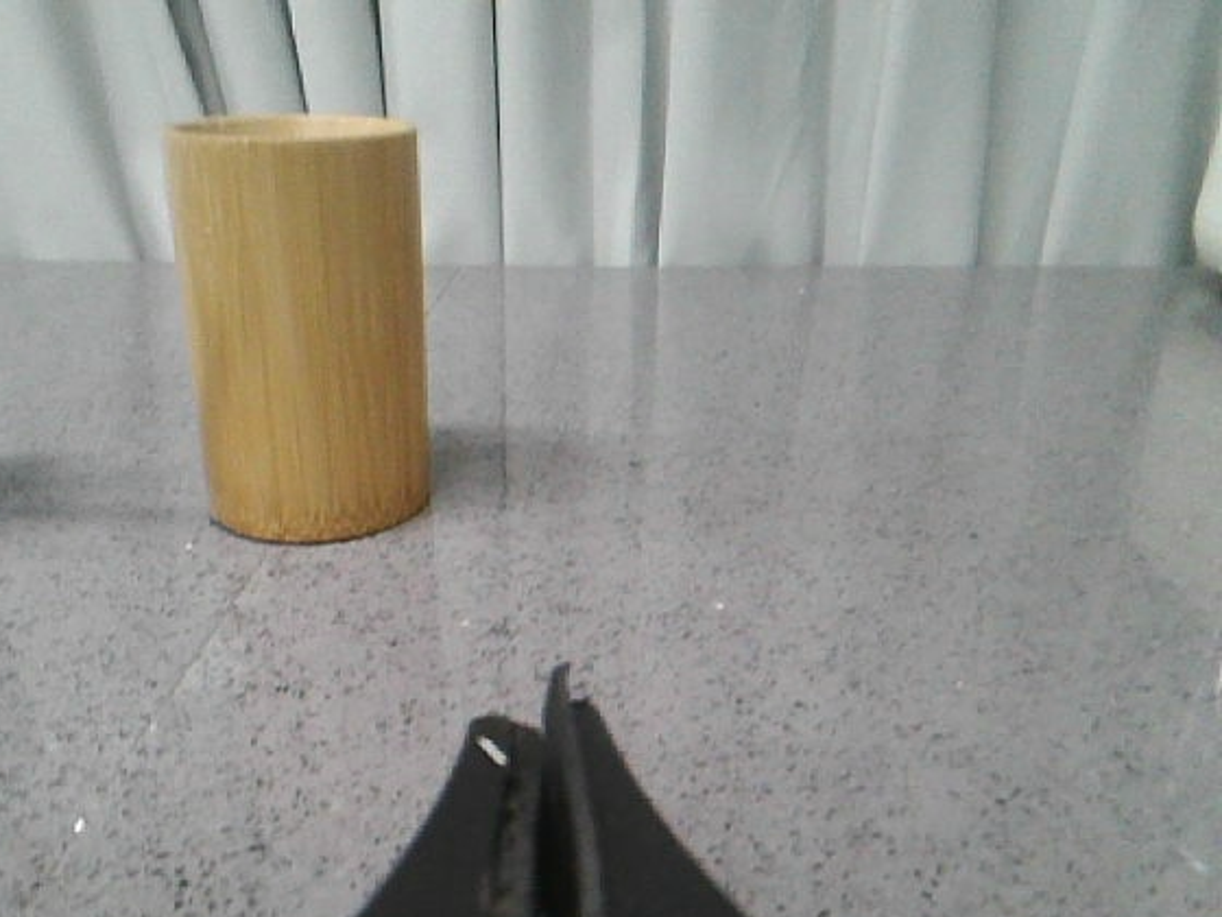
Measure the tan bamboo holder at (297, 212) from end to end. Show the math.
True span: about 15.0 cm
Edges: (289, 116), (311, 539)
Apparent span = sqrt((311 - 289)^2 + (539 - 116)^2) = 424 px
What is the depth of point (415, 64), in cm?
71.0
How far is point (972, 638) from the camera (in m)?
0.307
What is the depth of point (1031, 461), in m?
0.424
